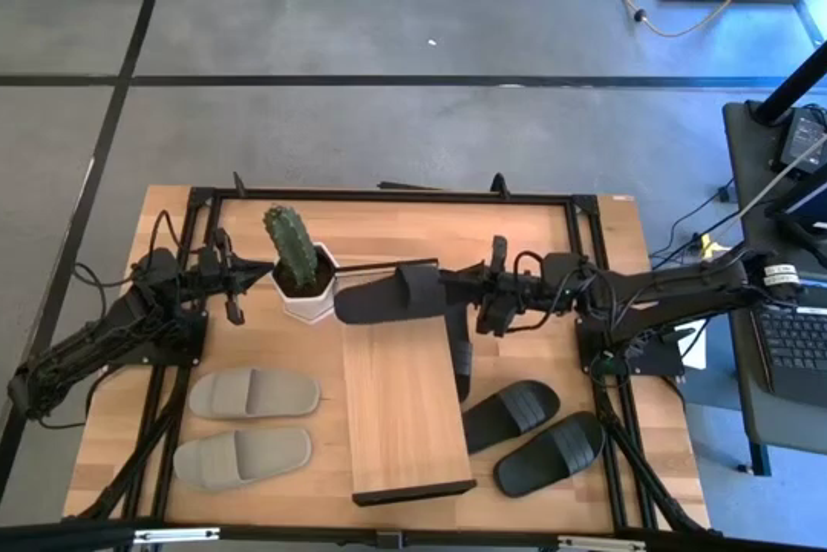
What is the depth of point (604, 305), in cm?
75.6
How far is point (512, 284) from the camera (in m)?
0.784
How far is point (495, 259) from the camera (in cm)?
73.7
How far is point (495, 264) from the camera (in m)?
0.743
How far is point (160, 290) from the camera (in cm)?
83.8
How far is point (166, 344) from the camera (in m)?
0.950
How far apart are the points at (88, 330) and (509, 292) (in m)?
0.722
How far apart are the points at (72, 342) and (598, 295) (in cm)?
88.1
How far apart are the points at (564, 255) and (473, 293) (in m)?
0.161
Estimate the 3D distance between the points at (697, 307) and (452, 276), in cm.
40.6
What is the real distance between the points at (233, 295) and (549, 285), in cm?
54.9
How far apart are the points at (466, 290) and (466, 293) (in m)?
0.007
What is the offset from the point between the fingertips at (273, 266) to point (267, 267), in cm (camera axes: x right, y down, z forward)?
-0.9, 0.3, -0.9
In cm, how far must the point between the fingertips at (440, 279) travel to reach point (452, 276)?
2.2
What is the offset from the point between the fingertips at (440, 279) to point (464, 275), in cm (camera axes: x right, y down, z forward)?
3.9, -0.8, -1.3
